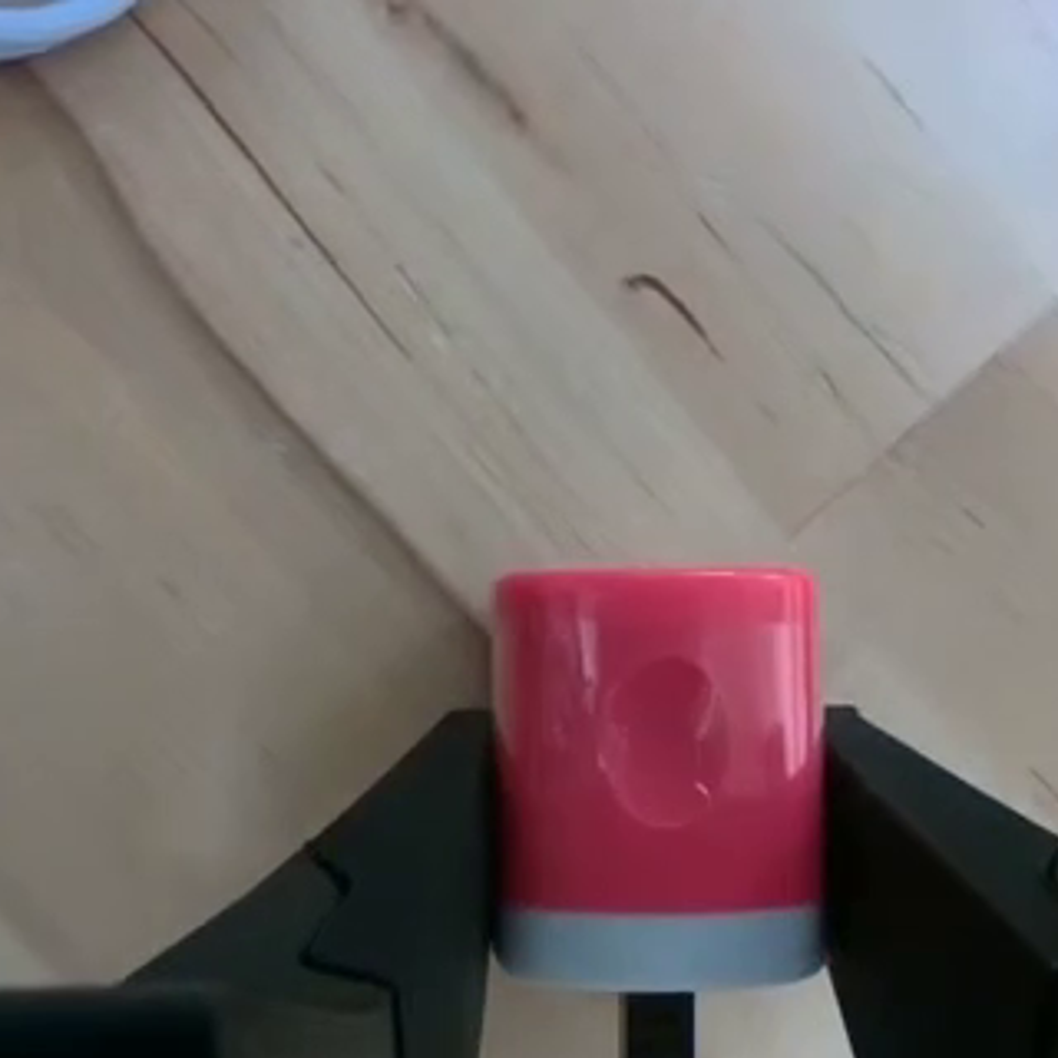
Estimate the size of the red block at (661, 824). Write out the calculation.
Actual size ≈ 3.5 cm
Opposite edges: (657, 571), (664, 991)
Apparent size = √((664 - 657)² + (991 - 571)²) = 420 px
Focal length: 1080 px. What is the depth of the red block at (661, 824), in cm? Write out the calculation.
Depth = focal length · actual size / apparent size = 1080 · 3.5 / 420 = 9.0 cm
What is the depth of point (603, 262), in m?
0.114
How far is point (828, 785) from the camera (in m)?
0.091
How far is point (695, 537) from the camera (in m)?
0.115
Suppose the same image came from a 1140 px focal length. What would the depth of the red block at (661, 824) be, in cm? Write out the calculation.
Depth = focal length · actual size / apparent size = 1140 · 3.5 / 420 = 9.5 cm
